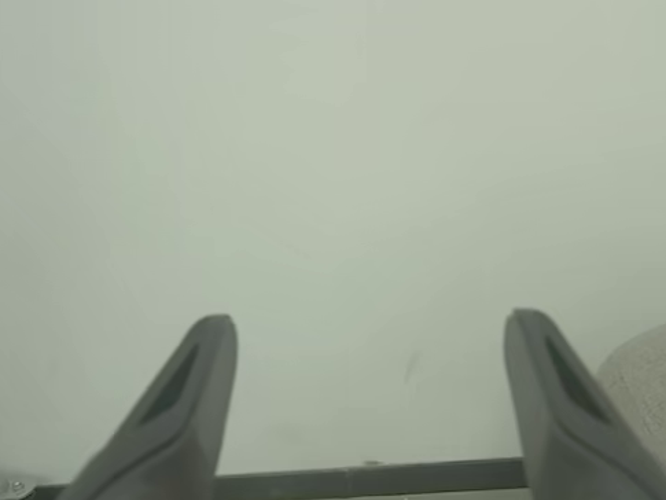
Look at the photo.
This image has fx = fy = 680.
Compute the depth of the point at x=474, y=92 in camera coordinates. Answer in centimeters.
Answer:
73.9 cm.
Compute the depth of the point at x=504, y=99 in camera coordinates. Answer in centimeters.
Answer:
73.6 cm.
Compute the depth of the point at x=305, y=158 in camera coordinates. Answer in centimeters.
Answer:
78.7 cm.
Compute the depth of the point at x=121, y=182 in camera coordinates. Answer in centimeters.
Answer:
82.8 cm.
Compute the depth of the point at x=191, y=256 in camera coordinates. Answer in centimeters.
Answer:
84.4 cm.
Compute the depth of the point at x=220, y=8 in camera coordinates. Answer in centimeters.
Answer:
75.1 cm.
